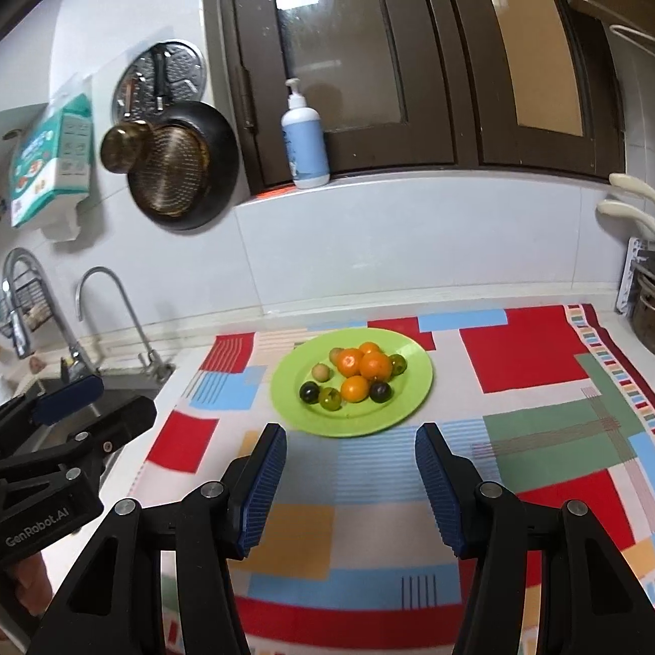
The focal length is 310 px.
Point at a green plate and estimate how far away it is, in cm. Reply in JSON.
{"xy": [355, 419], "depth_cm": 35.2}
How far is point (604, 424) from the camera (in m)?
0.278
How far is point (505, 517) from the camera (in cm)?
6.3
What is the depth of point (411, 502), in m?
0.266
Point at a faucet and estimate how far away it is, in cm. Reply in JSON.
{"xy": [154, 367], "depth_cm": 50.3}
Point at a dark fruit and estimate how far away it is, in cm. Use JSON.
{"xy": [308, 392], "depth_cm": 38.3}
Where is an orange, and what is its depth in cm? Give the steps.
Location: (375, 367)
Endpoints: (359, 367), (392, 367)
Size in the image = 392 - 359 = 33 px
Actual size ≈ 4.1 cm
Depth = focal length × actual size / size in the image = 310 × 4.1 / 33 = 38.5 cm
